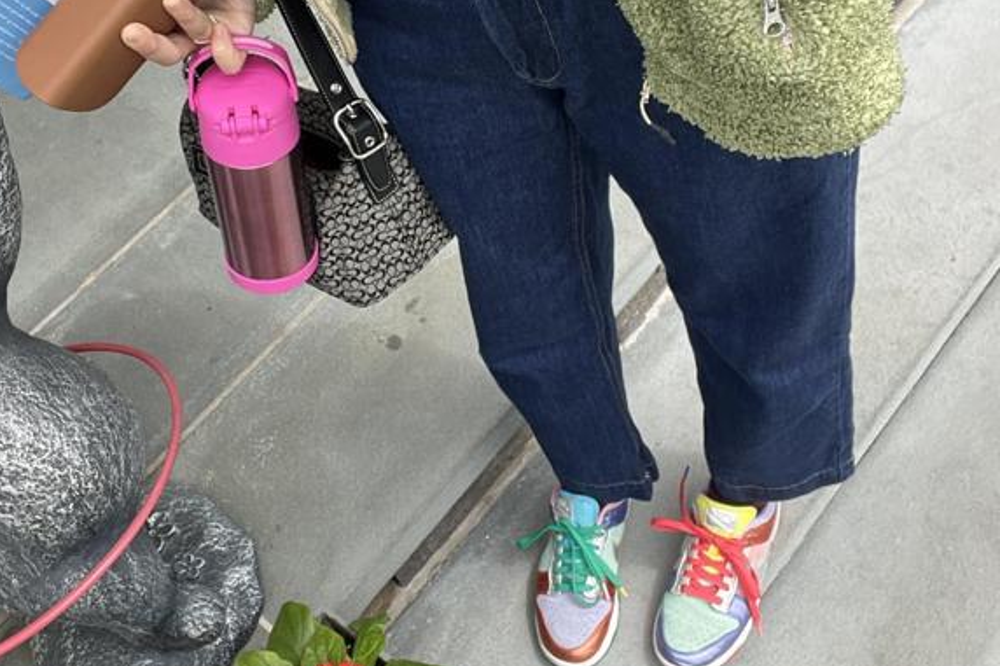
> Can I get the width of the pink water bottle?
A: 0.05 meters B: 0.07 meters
B
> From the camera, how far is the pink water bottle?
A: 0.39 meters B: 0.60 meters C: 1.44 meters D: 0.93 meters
C
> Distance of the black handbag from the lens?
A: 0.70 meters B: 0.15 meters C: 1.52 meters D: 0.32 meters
C
